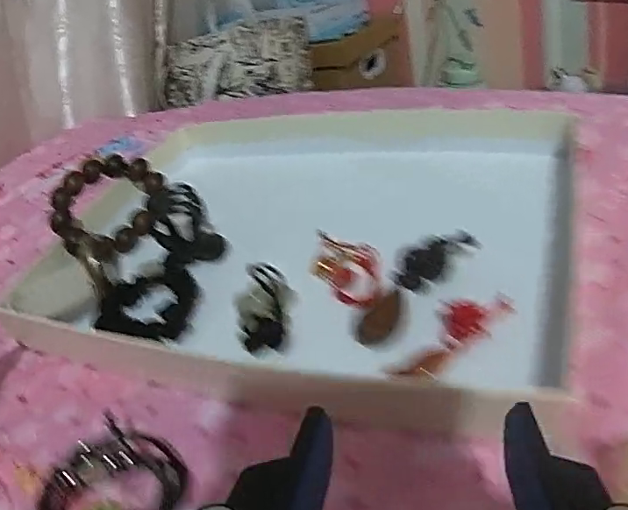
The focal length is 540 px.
Between the spot at pixel x=550, y=35 and the spot at pixel x=626, y=308, which is nearer the lens? Answer: The spot at pixel x=626, y=308.
The spot at pixel x=167, y=97 vs the spot at pixel x=370, y=364: is the first one farther from the camera? True or false? Answer: True.
Could you estimate how far the spot at pixel x=205, y=399 is from the camera? Answer: Approx. 24.6 centimetres.
What's the distance to the spot at pixel x=618, y=236 from the camera position? Answer: Approx. 26.1 centimetres.
81 centimetres — is the spot at pixel x=316, y=168 closer than that to the camera? True or false? Answer: True.
